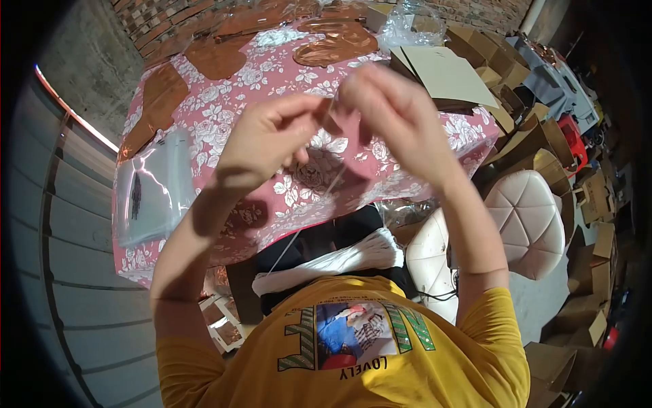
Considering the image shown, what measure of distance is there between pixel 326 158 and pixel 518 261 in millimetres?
801

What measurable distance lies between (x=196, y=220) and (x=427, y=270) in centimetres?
64.3

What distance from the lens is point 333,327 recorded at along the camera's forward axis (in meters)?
0.214

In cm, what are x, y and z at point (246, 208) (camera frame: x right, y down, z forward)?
(-13.3, 1.9, 31.5)

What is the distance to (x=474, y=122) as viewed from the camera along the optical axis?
1.232ft

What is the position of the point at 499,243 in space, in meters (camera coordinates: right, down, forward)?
(0.225, 0.062, 0.204)

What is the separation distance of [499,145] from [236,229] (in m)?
1.274

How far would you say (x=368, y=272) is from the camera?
481 millimetres

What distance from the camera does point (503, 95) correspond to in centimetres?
113.7

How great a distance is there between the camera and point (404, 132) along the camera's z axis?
130 millimetres

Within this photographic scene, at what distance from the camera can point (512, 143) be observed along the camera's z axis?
81.2 cm

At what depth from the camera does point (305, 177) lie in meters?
0.333

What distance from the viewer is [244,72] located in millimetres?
417

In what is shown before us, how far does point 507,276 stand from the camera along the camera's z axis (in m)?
0.193

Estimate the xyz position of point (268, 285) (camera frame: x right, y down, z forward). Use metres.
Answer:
(-0.155, 0.226, 0.487)
